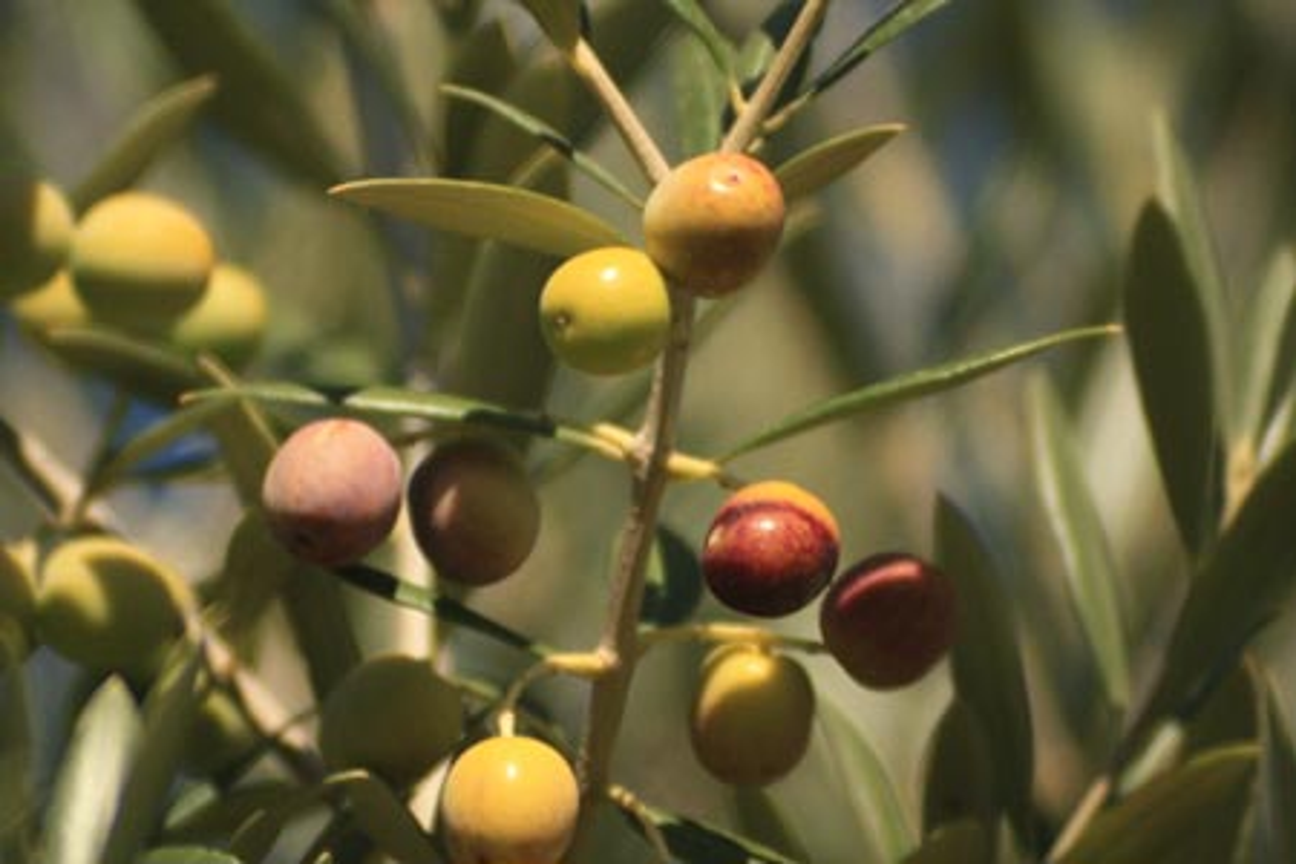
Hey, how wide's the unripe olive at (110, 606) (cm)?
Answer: 1.5 cm.
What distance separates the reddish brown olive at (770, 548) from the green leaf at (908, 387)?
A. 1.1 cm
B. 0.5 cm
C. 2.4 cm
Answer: C. 2.4 cm
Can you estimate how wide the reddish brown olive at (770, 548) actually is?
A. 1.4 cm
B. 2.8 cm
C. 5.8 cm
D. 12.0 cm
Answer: A. 1.4 cm
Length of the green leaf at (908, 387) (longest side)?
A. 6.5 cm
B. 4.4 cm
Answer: B. 4.4 cm
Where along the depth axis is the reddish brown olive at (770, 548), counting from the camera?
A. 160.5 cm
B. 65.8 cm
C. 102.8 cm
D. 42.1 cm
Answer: D. 42.1 cm
